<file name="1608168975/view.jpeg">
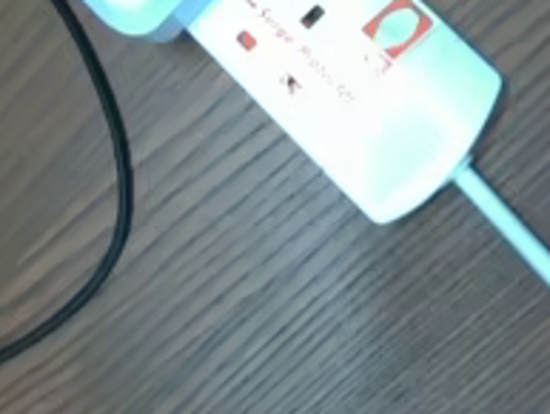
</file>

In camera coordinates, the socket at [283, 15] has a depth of 32.3 cm.
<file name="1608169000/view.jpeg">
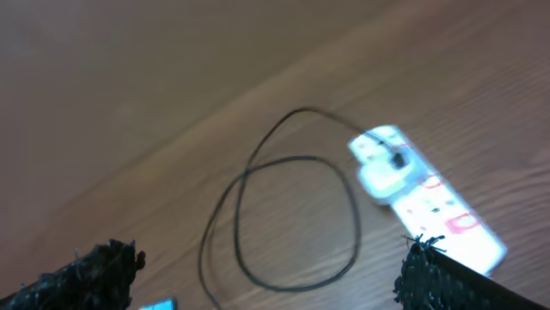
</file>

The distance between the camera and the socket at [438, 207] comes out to 30.4 cm.
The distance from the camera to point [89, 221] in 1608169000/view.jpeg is 61.9 cm.
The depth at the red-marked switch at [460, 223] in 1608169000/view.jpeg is 28.8 cm.
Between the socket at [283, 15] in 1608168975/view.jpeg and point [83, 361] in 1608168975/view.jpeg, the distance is 15.9 cm.
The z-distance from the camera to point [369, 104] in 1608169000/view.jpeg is 44.0 cm.
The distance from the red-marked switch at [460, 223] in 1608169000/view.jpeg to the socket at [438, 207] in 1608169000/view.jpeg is 2.5 cm.
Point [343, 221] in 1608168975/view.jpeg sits 35.1 cm from the camera.
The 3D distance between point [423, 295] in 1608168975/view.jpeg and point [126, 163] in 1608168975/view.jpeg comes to 12.2 cm.
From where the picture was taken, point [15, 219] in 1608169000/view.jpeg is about 68.0 cm away.
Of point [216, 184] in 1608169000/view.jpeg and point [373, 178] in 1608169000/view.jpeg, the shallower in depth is point [373, 178] in 1608169000/view.jpeg.
